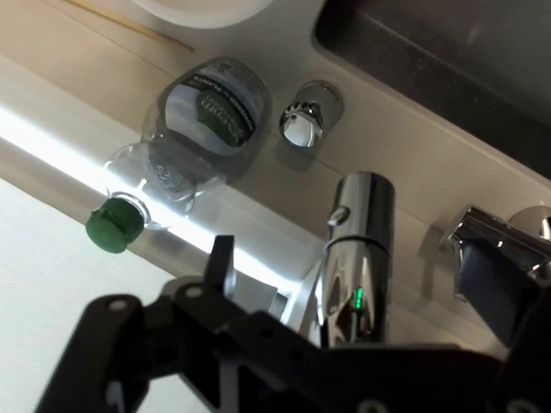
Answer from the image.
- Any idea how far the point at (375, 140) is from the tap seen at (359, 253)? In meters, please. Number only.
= 0.268
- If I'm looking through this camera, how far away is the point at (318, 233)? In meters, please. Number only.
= 0.380
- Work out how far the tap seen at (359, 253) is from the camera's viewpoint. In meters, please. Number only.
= 0.165
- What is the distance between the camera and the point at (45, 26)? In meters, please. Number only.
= 0.409
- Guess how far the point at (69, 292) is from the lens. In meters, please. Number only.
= 0.370
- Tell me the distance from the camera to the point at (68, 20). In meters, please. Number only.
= 0.423
